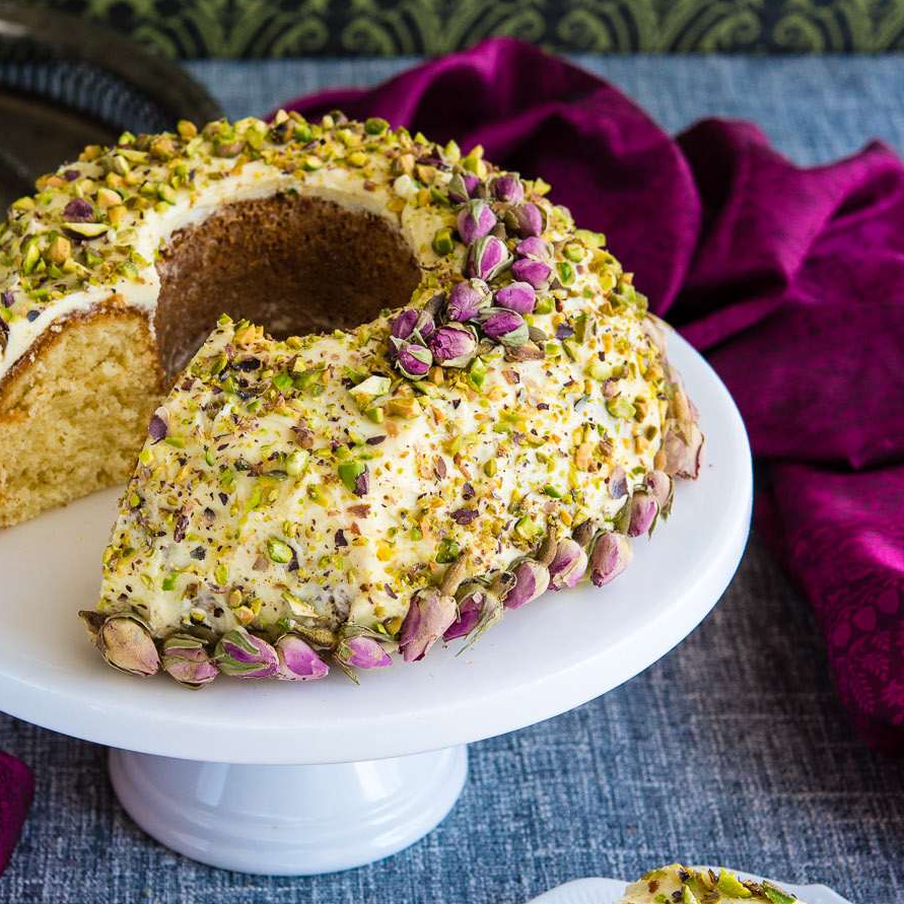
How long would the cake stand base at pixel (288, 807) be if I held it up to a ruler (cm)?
Looks like 10.9 cm.
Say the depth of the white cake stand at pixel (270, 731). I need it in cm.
Somewhere near 74.9 cm.
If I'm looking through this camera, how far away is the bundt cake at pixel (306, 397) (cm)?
It's roughly 77.6 cm from the lens.
